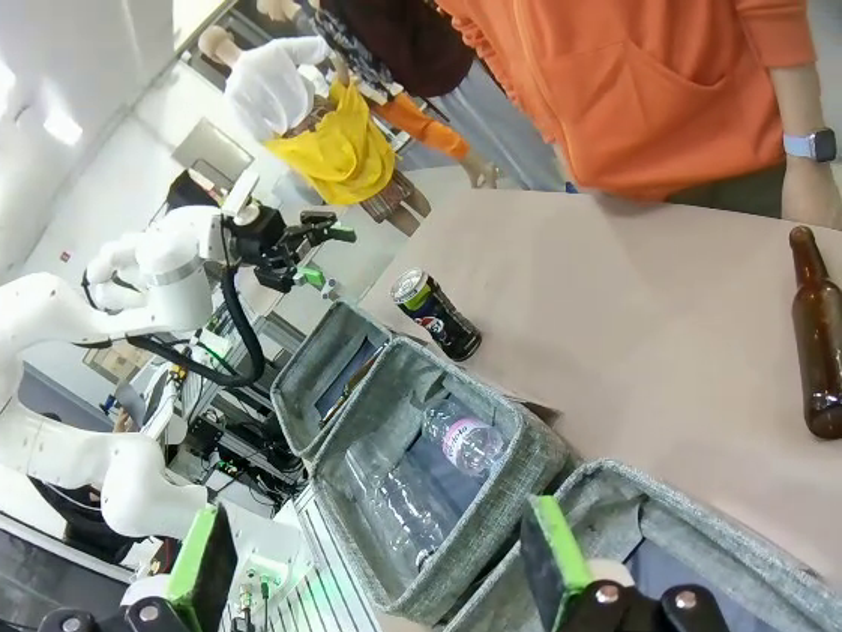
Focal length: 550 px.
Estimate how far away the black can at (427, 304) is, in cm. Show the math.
Real span ≈ 14.2 cm
Endpoints: (399, 276), (474, 351)
Span in pixels = √((474 - 399)² + (351 - 276)²) = 106 px
Distance from the camera = focal length · real span / span in pixels = 550 · 14.2 / 106 = 73.7 cm
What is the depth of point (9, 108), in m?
2.455
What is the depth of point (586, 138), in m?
0.537
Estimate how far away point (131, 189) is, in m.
4.818
